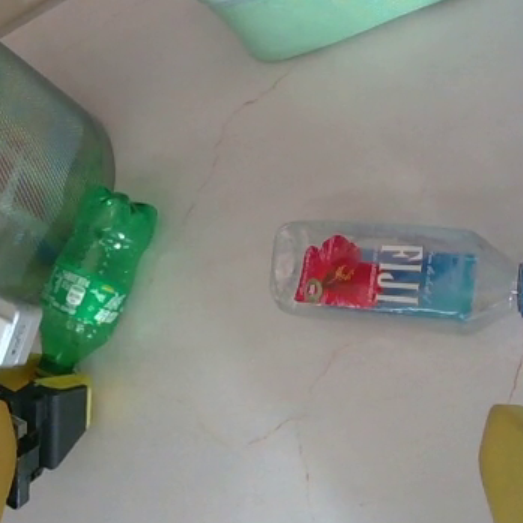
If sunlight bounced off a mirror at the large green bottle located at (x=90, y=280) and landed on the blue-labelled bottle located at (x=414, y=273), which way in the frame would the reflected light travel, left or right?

Right

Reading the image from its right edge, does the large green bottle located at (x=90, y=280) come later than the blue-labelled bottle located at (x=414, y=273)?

Yes

